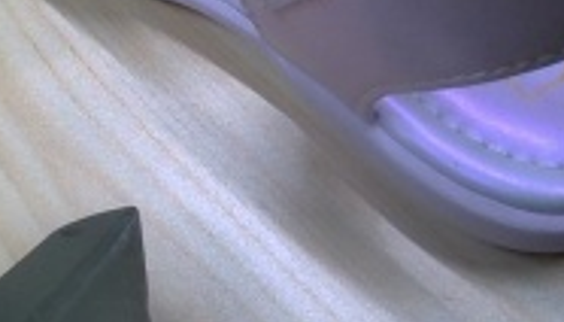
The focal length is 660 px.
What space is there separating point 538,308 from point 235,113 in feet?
0.208

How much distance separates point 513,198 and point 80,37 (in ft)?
0.301

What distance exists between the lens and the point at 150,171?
4.71 inches

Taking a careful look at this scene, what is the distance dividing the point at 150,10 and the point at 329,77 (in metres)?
0.063

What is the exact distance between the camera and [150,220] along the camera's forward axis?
11.5 centimetres

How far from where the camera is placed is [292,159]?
118 mm

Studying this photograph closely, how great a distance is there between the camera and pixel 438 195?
3.93 inches

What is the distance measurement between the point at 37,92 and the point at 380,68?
0.251ft

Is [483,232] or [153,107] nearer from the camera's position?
[483,232]

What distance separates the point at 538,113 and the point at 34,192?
0.086 metres

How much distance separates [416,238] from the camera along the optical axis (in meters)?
0.107

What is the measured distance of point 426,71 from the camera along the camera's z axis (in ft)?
0.259

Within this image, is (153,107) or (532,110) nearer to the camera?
(532,110)

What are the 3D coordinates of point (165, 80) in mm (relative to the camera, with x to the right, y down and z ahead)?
(-22, -15, 130)

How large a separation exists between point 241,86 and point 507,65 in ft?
0.207

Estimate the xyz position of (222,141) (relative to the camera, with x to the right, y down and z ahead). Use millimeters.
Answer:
(-10, -3, 122)

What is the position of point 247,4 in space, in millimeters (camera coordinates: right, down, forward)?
(-4, -21, 92)

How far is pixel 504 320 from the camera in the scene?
0.321 ft

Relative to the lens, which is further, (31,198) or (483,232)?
(31,198)

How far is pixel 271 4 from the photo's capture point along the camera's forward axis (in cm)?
8.8

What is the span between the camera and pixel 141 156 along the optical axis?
121 mm
